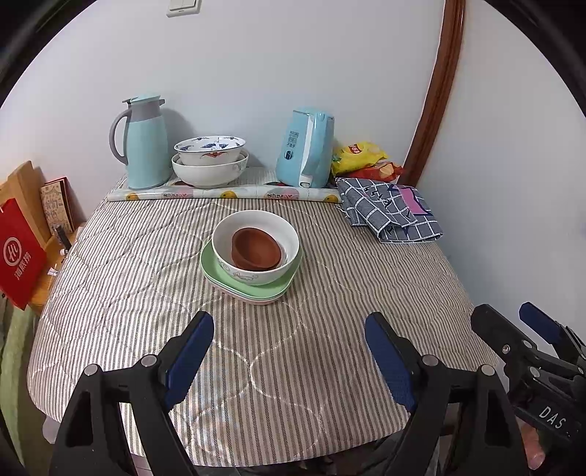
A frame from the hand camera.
Input: Point (x=434, y=110) is how far from point (x=404, y=231) in millimetres? Roughly is fine.
Output: 486
Input: Looking at this photo, is point (x=184, y=271) or point (x=357, y=191) farther from where the picture was taken?
Output: point (x=357, y=191)
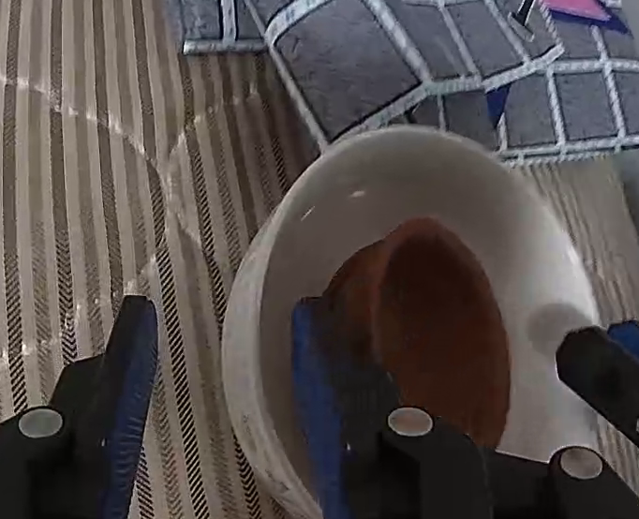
Input: Point (x=605, y=394) is how far from point (x=157, y=117) in millimetres? Roughly is fine.
Output: 170
Input: Looking at this photo, is point (x=219, y=17) or point (x=9, y=287) farther from where the picture was taken?
Output: point (x=219, y=17)
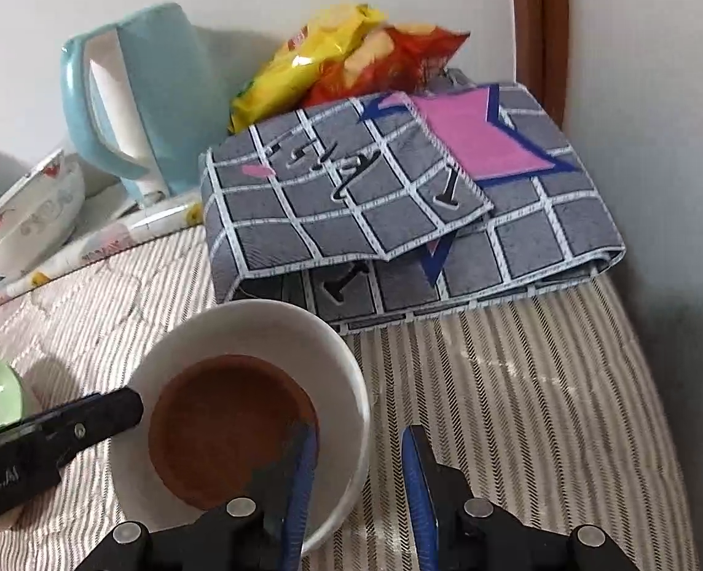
Input: Point (x=584, y=490) is how far from point (x=152, y=415) in millimetres? Roughly is fine.
Output: 212
Input: Looking at this photo, is point (x=152, y=415) or point (x=169, y=547) farther from where the picture was taken?
Output: point (x=152, y=415)
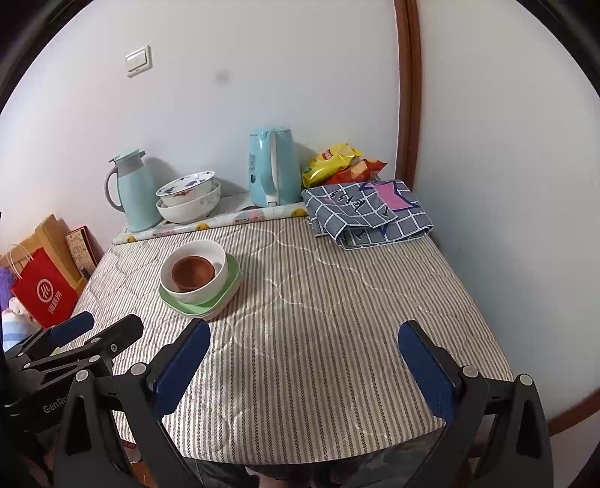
Input: Point (x=203, y=428) is how far from point (x=193, y=115) in millimetres? Roughly is fine.
Output: 739
